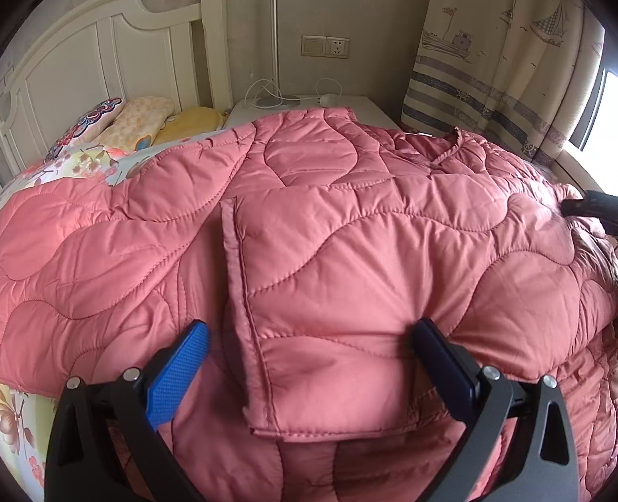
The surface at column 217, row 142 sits 190 millimeters from the camera.
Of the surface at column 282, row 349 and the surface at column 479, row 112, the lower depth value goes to the surface at column 282, row 349.
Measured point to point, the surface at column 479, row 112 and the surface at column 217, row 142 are 650 millimeters apart.
